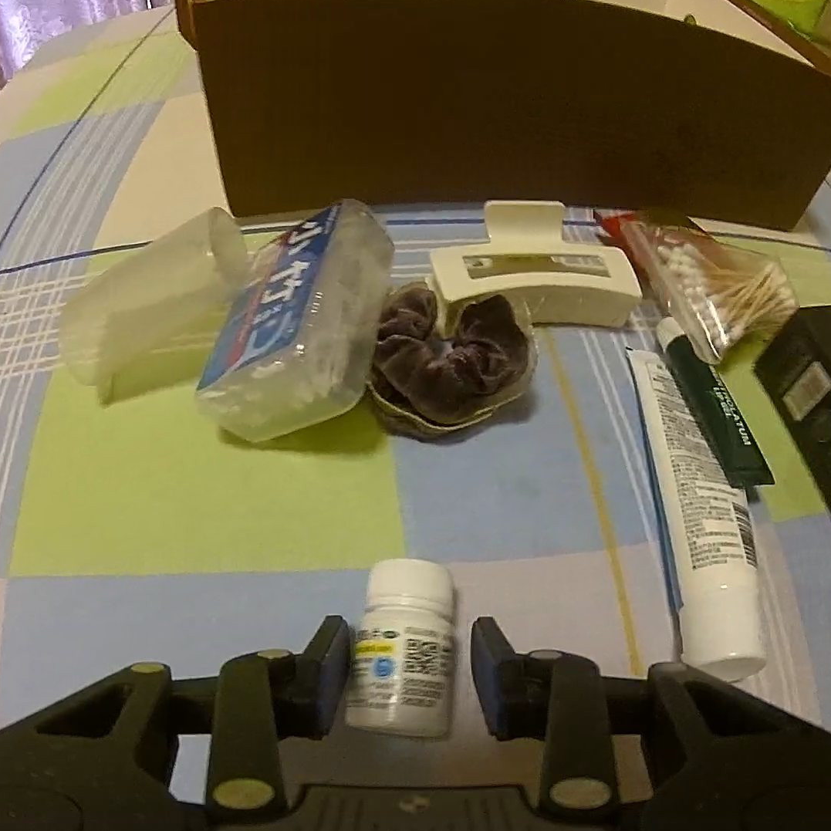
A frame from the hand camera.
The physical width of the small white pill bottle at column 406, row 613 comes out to 1.1 inches.
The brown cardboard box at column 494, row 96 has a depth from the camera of 8.5 inches.
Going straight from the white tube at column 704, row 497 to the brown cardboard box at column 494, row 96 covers 7.7 inches.
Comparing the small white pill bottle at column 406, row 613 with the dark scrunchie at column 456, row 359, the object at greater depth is the dark scrunchie.
